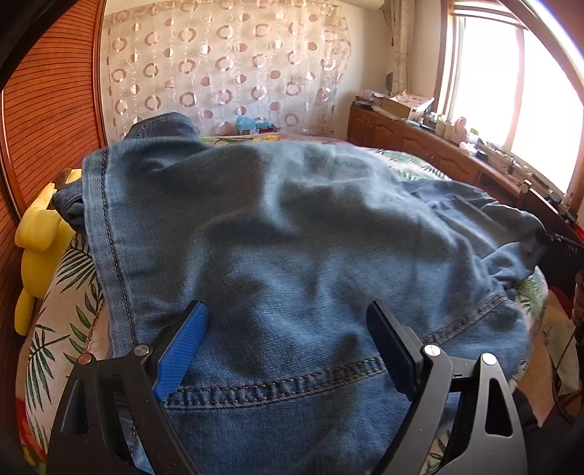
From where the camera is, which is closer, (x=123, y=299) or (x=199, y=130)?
(x=123, y=299)

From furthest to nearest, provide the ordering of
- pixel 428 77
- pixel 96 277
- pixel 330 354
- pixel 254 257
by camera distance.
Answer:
pixel 428 77, pixel 96 277, pixel 254 257, pixel 330 354

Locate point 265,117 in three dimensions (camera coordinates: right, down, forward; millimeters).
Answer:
(-189, -1142, 1794)

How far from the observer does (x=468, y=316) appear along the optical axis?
10.6 cm

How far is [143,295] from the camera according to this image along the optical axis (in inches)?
3.89

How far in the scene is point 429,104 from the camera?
1.342 meters

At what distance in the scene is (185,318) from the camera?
0.279ft

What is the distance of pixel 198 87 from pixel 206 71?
157mm

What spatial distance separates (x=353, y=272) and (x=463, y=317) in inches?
3.31

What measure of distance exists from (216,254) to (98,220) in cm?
7.7

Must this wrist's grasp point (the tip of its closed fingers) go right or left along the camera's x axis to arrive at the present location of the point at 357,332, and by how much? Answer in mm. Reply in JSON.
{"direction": "right", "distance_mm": 35}

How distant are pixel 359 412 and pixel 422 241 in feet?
0.378

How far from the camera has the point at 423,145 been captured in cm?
125.6

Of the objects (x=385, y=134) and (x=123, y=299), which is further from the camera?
(x=385, y=134)

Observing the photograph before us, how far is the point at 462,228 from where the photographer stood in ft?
0.661

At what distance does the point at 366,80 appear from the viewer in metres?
1.711

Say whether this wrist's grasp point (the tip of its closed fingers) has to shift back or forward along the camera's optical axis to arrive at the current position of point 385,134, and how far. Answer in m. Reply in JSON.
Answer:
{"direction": "forward", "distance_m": 1.460}

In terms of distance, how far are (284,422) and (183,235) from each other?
0.352ft

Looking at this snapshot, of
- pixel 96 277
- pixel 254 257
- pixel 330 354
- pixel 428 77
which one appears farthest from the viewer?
pixel 428 77

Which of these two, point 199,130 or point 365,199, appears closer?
point 365,199

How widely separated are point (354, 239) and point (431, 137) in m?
1.578

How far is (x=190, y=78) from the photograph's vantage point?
136.6 centimetres

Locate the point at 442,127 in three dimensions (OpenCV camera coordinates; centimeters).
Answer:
(123.0, -92.5, 128.0)

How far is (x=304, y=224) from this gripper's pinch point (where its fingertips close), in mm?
48

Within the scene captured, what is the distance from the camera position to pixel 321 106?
1807 mm

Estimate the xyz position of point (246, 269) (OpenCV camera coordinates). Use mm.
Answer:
(-20, 12, 111)

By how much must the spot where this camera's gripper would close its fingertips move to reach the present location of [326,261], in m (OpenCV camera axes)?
(0.022, -0.026, -0.008)
